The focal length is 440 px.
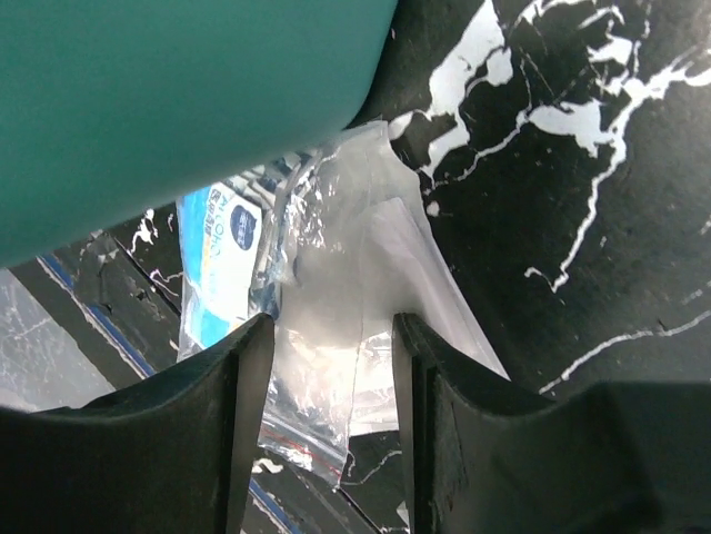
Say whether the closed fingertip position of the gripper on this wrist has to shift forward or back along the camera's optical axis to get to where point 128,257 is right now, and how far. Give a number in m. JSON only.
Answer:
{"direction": "forward", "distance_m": 0.082}

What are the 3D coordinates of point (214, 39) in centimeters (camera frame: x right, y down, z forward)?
(-2.1, -3.5, 6.5)

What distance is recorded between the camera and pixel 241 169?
9.5cm

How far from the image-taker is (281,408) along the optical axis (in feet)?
0.543

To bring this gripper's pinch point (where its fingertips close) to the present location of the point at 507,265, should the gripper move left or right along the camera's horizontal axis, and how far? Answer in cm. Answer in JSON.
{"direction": "right", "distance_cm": 5.4}

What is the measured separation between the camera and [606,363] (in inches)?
5.16

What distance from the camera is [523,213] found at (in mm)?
124

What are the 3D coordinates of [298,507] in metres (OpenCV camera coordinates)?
(-0.034, 0.140, 0.258)

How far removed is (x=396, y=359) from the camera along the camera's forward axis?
0.144 meters

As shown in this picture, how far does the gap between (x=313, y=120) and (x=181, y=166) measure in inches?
1.61

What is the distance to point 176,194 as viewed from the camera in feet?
0.266

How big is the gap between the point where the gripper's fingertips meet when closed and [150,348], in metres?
0.163

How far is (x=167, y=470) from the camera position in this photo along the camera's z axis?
61 millimetres

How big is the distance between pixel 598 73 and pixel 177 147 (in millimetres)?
96

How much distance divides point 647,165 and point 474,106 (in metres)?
0.045

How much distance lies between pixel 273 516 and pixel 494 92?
0.274 m

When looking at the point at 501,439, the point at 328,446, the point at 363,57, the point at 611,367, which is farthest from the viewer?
the point at 328,446

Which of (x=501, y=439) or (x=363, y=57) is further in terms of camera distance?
(x=363, y=57)

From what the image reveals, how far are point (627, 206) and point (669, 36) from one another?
38 millimetres

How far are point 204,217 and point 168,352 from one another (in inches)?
5.35

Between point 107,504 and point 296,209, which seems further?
point 296,209

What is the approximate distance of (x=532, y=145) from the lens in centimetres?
11.5

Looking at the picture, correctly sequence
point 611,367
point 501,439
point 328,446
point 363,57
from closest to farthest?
point 501,439 < point 363,57 < point 611,367 < point 328,446

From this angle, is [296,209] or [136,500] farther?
[296,209]

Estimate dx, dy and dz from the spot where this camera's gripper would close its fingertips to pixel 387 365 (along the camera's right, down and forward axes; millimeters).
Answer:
(19, 16, 4)

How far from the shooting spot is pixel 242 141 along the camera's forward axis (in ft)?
0.279

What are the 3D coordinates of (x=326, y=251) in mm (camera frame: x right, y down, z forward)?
(-10, -6, 140)
